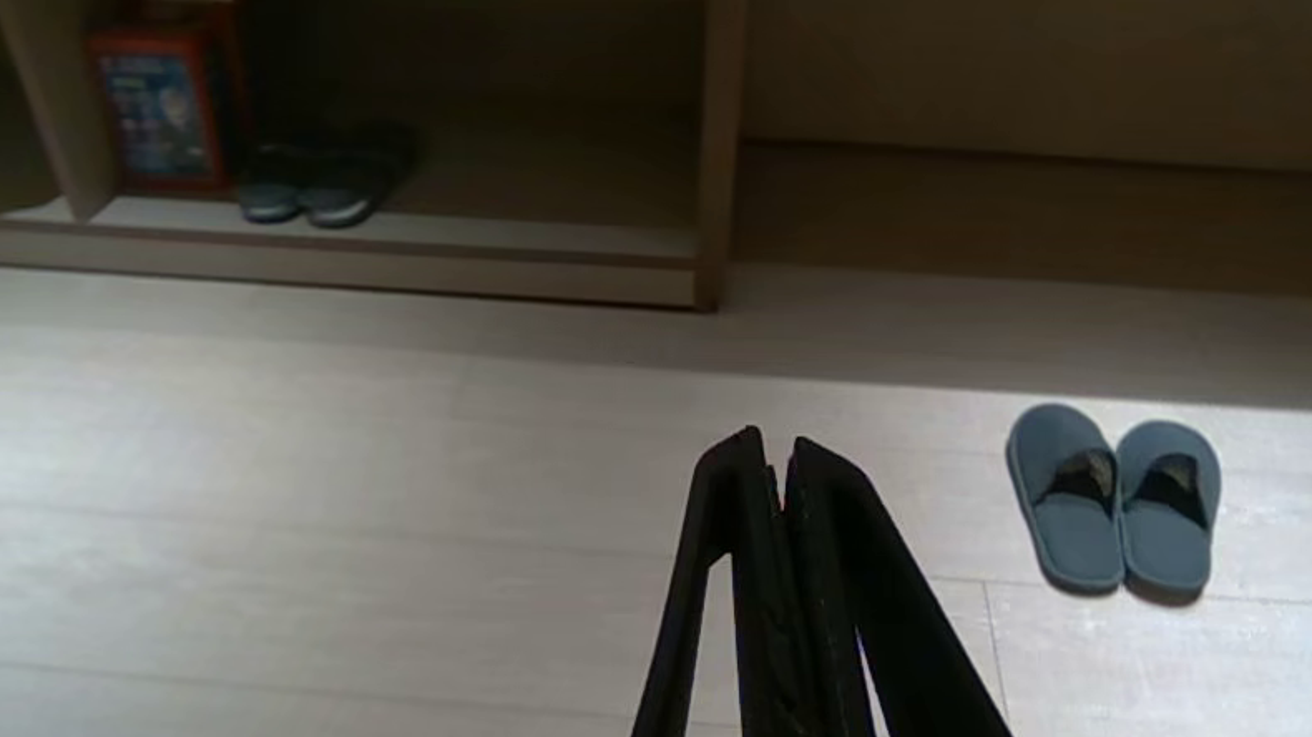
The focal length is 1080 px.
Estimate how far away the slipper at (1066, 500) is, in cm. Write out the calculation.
True span ≈ 9.7 cm
Edge pixels: (1027, 513), (1115, 485)
Apparent span = sqrt((1115 - 1027)^2 + (513 - 485)^2) = 92 px
Depth = focal length * true span / apparent span = 1080 * 9.7 / 92 = 113.9 cm
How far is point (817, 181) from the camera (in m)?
1.65
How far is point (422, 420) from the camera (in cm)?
120.1
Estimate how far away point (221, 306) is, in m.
1.36
